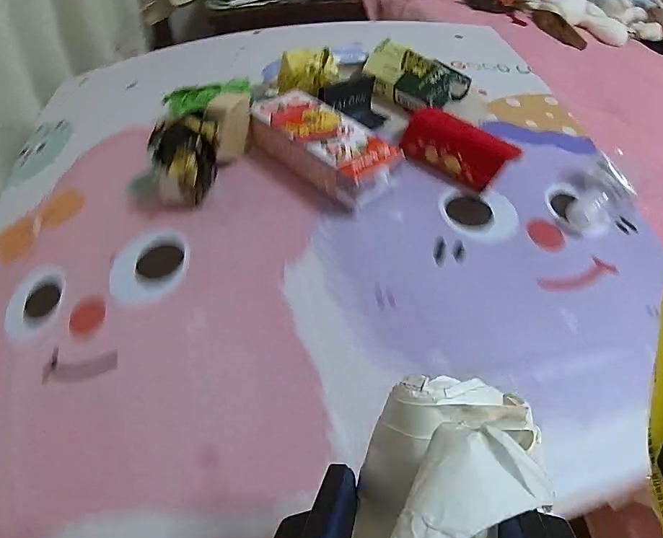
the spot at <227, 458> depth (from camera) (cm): 22
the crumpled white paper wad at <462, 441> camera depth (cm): 9
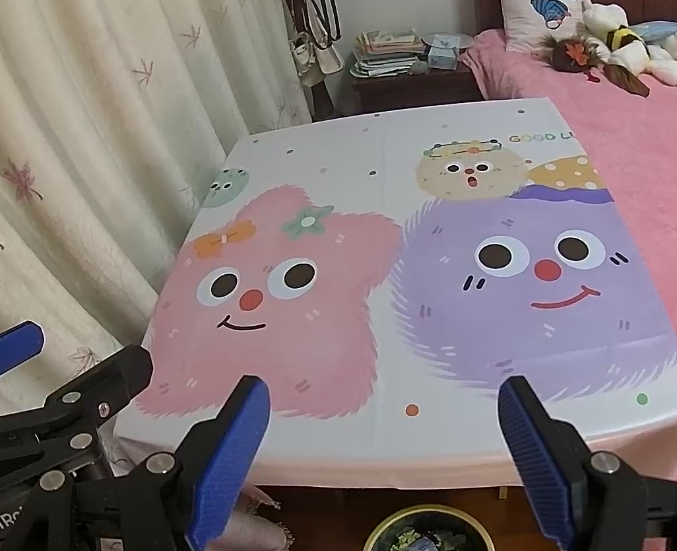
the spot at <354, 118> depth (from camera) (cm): 79
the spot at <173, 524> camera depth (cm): 7
